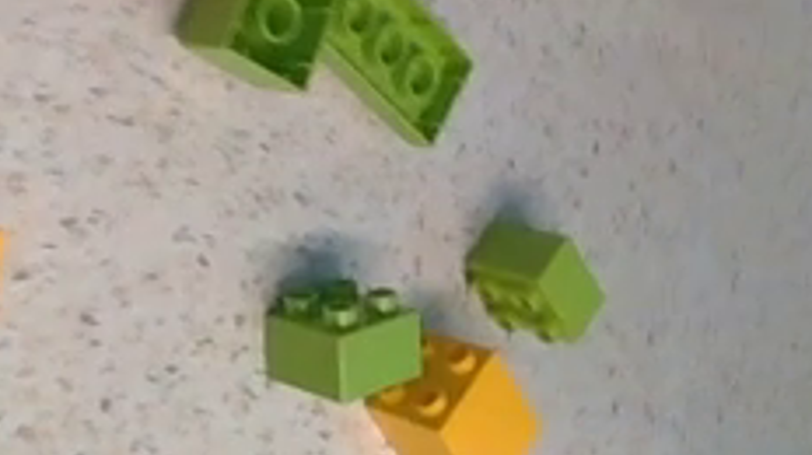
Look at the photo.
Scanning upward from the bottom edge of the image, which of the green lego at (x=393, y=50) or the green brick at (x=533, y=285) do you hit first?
The green brick.
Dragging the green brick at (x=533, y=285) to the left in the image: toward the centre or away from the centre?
Toward the centre.
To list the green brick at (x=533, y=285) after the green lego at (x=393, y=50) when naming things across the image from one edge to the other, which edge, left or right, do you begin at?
Left.
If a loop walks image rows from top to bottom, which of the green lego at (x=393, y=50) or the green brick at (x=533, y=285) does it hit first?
The green lego.
